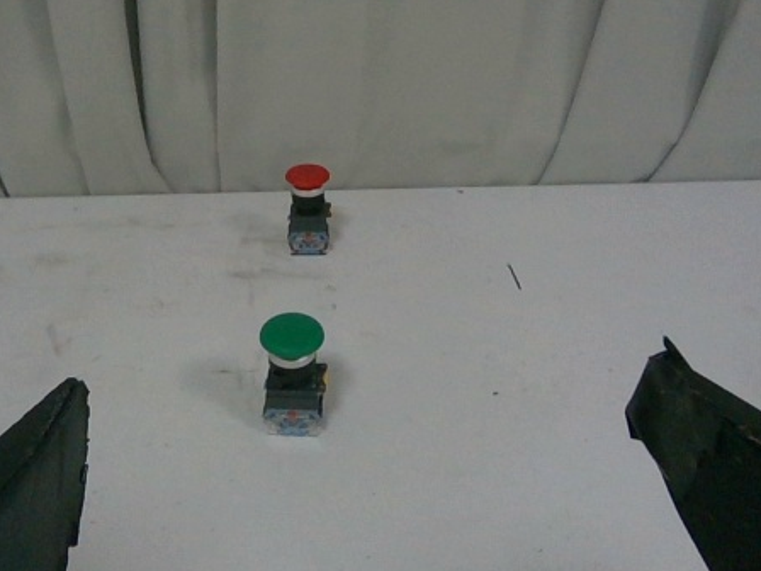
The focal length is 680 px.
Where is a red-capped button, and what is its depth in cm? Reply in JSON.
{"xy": [306, 177], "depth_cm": 57.6}
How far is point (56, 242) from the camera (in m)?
0.639
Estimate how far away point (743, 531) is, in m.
0.075
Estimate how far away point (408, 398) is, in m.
0.453
